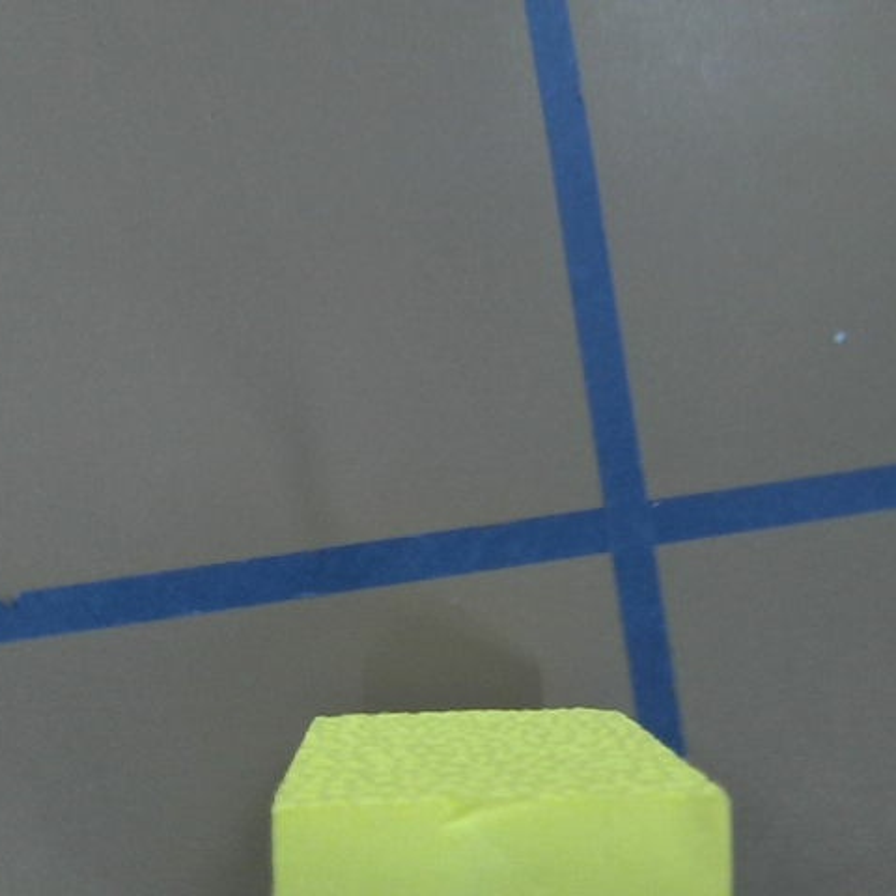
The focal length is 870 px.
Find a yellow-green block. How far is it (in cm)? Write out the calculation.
Location: (499, 809)
Opposite edges: (273, 801), (728, 801)
Apparent size = 728 − 273 = 455 px
Real size ≈ 6.1 cm
Distance from the camera = focal length × real size / apparent size = 870 × 6.1 / 455 = 11.7 cm
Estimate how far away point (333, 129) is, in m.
0.199
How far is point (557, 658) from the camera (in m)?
0.191
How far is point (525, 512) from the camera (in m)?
0.194
